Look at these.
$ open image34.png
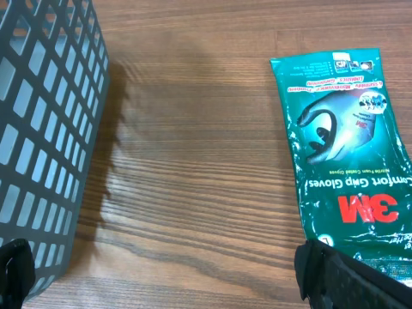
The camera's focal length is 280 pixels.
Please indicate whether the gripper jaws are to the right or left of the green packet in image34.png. Left
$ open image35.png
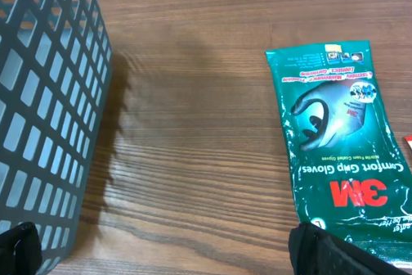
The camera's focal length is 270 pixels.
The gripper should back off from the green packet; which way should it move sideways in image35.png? Left
